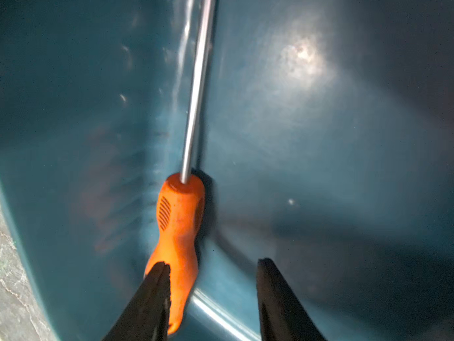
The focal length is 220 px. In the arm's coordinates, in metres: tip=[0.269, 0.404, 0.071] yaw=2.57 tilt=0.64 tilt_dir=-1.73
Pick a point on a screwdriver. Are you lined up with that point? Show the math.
Screwdriver: pixel (178, 234)
Going straight down, the gripper lands at: (224, 262)
Error right in the picture ~ -0.018 m
Error up in the picture ~ 0.016 m
Picture right, in the arm's axes = (cos(yaw), sin(yaw)) = (cos(2.57), sin(2.57)) = (-0.841, 0.541)
Picture up, in the arm's axes = (-sin(yaw), cos(yaw)) = (-0.541, -0.841)
Move = error right * picture right + error up * picture up = -0.018 * (-0.841, 0.541) + 0.016 * (-0.541, -0.841) = (0.006, -0.023) m
New position = tip + move = (0.269, 0.404) + (0.006, -0.023) = (0.275, 0.381) m
Distance to move = sqrt(0.006**2 + (-0.023)**2) = 0.024 m
Lined up (within 0.02 m)? 0.024 >= 0.02, so no
